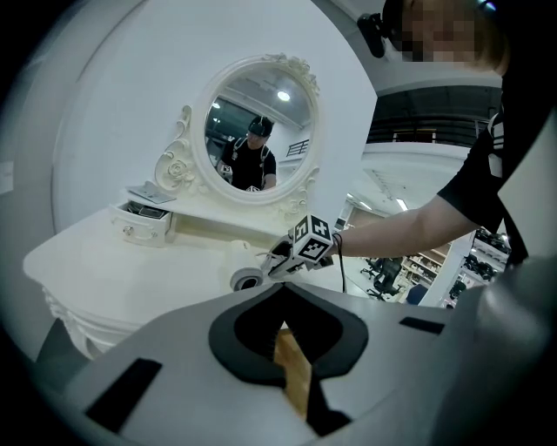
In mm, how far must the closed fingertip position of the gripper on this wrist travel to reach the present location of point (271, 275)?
272

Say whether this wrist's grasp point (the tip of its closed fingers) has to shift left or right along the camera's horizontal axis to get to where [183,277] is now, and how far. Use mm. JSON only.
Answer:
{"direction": "left", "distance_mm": 215}

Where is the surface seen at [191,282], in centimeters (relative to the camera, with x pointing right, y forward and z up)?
(-18.6, 23.1, -12.9)

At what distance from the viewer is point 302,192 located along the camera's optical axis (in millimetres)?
614

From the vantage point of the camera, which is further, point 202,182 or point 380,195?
point 380,195

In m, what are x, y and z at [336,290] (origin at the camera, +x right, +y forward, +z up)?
(0.201, 0.417, -0.247)

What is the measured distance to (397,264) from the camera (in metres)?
1.95

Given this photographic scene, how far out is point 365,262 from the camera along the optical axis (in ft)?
13.18

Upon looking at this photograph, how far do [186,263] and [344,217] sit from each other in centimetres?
491.1

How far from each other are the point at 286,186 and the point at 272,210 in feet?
0.40

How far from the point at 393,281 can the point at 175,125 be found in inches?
134.09

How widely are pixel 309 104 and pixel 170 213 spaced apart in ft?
2.38

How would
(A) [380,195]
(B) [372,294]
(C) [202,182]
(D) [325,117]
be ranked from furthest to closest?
(A) [380,195] → (B) [372,294] → (D) [325,117] → (C) [202,182]

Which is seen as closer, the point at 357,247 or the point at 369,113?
the point at 357,247

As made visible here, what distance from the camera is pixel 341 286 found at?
458 mm

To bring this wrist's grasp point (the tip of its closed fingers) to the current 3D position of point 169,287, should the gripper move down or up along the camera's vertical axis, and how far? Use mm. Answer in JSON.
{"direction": "down", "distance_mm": 74}

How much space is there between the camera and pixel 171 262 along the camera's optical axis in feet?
0.82

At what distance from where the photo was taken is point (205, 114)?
0.35 m

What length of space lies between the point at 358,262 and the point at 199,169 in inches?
198.15

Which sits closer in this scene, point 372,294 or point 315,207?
point 315,207

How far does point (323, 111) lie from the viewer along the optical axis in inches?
20.07

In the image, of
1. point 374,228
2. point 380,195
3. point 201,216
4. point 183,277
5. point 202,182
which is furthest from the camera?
point 380,195

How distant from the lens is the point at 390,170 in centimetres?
235.7

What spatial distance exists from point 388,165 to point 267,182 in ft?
9.44

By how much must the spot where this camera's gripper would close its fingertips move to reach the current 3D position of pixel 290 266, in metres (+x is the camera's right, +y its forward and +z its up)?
(0.018, 0.211, -0.062)

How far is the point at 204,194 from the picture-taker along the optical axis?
451 millimetres

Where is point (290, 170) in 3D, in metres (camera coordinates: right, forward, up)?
(0.048, 0.585, 0.237)
